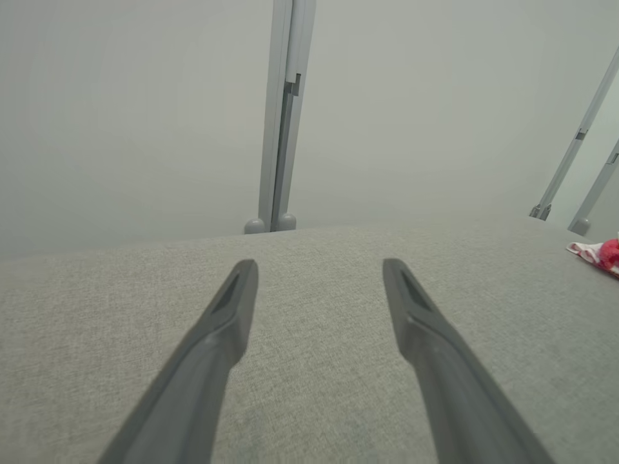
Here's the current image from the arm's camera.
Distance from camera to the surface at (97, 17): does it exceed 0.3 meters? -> yes
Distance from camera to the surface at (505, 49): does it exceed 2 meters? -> no
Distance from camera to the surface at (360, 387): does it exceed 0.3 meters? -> no
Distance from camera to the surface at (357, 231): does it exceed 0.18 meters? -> yes
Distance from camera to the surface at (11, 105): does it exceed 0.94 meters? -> no
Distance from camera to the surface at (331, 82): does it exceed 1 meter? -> no
